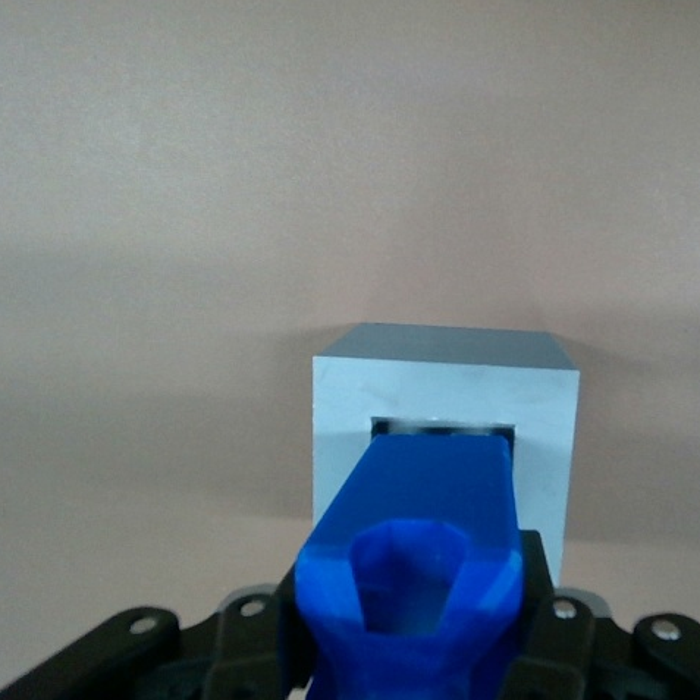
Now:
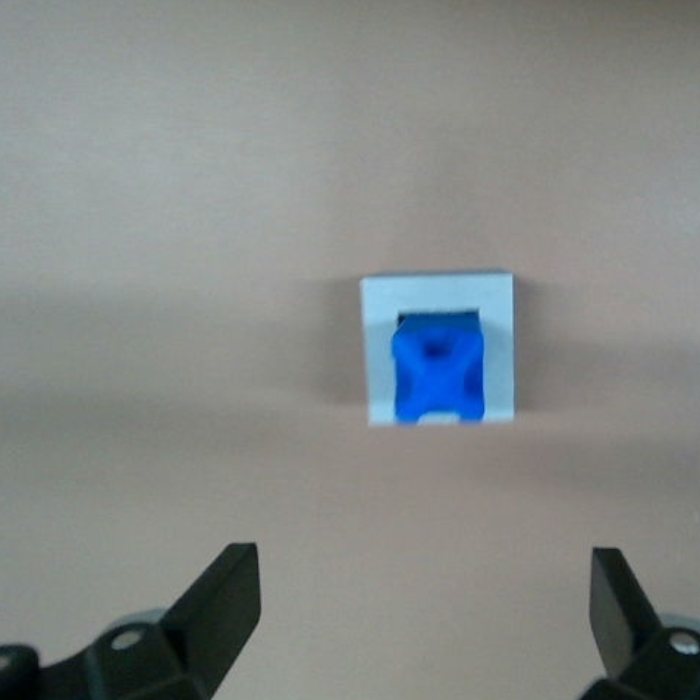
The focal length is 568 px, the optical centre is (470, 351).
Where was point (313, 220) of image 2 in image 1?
[257, 242]
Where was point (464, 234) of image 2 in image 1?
[493, 269]
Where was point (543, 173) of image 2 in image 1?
[624, 177]
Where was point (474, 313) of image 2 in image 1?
[506, 431]
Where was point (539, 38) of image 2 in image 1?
out of view
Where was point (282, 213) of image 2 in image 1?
[210, 229]
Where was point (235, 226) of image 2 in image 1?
[138, 247]
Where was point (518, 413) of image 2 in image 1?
[565, 540]
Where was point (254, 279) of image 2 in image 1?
[168, 328]
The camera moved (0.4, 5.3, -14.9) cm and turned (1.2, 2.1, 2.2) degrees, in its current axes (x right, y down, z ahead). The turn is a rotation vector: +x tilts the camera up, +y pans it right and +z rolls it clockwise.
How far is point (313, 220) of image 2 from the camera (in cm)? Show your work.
Same point in image 1: (257, 242)
Lens distortion: small
Without the rotation = (257, 242) rotated by (-1.2, -2.1, -2.2) degrees = (230, 262)
Disparity in x = 230 - 313 = -83 px
Pixels from centre = 230 - 470 = -240 px
Depth = (focal length * move right - pixels from centre * move ahead) / disparity = (568 * 0.4 - (-240) * (-14.9)) / (-83) = (227.2 - 3576) / (-83) = -3348.8 / (-83) = 40.3 cm
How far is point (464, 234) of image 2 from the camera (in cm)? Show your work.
Same point in image 1: (493, 269)
Lens distortion: small
Without the rotation = (493, 269) rotated by (-1.2, -2.1, -2.2) degrees = (469, 281)
Disparity in y = 281 - 234 = 47 px
Pixels from centre = 281 - 351 = -70 px
Depth = (focal length * move down - pixels from centre * move ahead) / disparity = (568 * 5.3 - (-70) * (-14.9)) / 47 = (3010.4 - 1043) / 47 = 1967.4 / 47 = 41.9 cm
